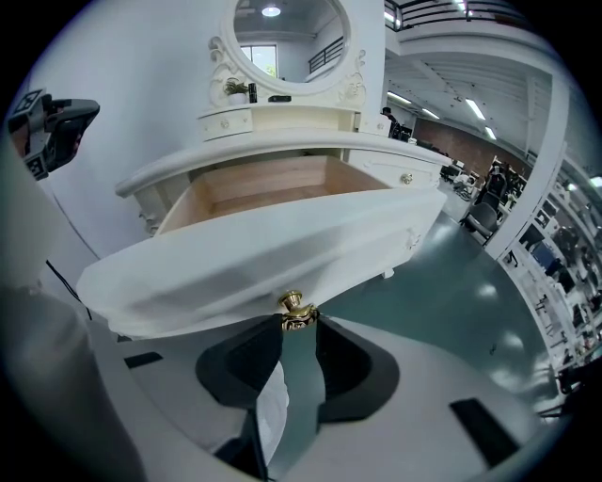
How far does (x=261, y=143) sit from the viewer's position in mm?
197

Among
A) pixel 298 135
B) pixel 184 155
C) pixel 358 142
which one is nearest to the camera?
pixel 184 155

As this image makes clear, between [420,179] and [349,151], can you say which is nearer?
[349,151]

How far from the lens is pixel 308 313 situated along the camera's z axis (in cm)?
10.1

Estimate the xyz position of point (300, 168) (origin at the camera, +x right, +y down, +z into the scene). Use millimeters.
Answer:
(-3, -179, 311)

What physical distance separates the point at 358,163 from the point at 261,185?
23.9cm

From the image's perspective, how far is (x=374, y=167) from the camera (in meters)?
0.31

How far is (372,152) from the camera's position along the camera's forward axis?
0.28m

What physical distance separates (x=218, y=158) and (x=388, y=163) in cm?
38.4

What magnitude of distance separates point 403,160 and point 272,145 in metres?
0.35

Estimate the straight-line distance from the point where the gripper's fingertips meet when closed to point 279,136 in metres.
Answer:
0.25

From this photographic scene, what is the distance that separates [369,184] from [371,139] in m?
0.15

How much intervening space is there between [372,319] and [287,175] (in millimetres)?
811

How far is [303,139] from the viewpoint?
0.22m

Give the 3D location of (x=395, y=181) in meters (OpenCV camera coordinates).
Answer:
(0.273, -0.183, 0.349)

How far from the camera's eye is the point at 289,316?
100mm

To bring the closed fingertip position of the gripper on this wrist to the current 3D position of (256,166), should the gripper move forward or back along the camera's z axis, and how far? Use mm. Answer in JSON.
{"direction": "forward", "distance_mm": 172}

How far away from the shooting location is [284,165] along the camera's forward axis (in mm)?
296

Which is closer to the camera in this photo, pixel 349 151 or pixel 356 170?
pixel 356 170

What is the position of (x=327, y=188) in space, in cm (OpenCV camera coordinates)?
(6.5, -13.8, 33.7)

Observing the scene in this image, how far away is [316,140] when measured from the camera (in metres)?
0.23

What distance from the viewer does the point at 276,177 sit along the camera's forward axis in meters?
0.31

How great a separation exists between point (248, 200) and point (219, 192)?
72 mm

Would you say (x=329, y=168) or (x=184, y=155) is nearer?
(x=184, y=155)

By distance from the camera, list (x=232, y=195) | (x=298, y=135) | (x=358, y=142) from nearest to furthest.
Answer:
(x=298, y=135), (x=358, y=142), (x=232, y=195)

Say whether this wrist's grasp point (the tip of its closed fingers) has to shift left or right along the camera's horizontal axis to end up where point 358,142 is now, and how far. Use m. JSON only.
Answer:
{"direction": "right", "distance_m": 0.128}

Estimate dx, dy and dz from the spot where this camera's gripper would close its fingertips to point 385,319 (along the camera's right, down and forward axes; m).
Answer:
(0.476, 0.373, 0.568)
